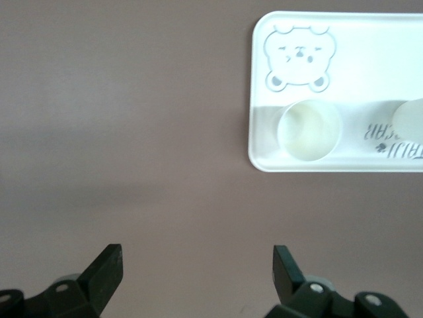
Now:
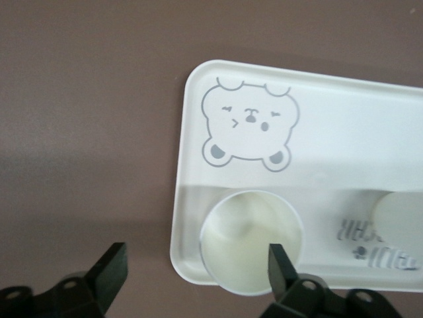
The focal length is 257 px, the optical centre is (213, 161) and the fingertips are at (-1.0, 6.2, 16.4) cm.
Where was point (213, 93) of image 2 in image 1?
[271, 37]
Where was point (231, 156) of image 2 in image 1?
[286, 83]
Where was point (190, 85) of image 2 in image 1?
[256, 33]
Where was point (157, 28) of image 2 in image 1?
out of view
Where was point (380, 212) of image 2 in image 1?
[397, 116]
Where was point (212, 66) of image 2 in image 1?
[271, 17]
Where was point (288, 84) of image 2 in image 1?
[327, 24]
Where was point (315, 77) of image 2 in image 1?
[348, 15]
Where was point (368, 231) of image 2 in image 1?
[388, 131]
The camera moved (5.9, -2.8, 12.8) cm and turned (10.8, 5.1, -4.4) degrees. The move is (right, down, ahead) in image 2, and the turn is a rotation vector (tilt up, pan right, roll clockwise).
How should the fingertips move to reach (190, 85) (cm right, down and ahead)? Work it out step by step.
In image 1: (256, 33)
Lens distortion: small
Corrected for the turn = (256, 33) rotated by (-10.8, -5.1, 4.4) degrees = (238, 92)
Parallax in x = 238 - 190 = 48 px
Pixels from centre = 238 - 213 = 25 px
Depth = (focal length * move right - pixels from centre * move ahead) / parallax = (257 * 5.9 - 25 * 12.8) / 48 = (1516.3 - 320) / 48 = 1196.3 / 48 = 24.9 cm
Right of the camera = (x - centre x) * depth / focal length = (190 - 213) * 24.9 / 257 = -2.2 cm
Down from the camera = (y - centre y) * depth / focal length = (85 - 161) * 24.9 / 257 = -7.4 cm
From the fingertips = (right, down, depth) - fingertips = (-2.2, -7.4, 24.9) - (-1.0, 6.2, 16.4) = (-1.2, -13.6, 8.5) cm
Between the fingers? no
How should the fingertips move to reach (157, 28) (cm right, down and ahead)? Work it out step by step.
In image 1: out of view, so can't triangulate
Depth ≈ 25.5 cm
Right of the camera ≈ -5.6 cm
Down from the camera ≈ -13.4 cm
From the fingertips = (right, down, depth) - fingertips = (-5.6, -13.4, 25.5) - (-1.0, 6.2, 16.4) = (-4.6, -19.6, 9.1) cm
Between the fingers? no
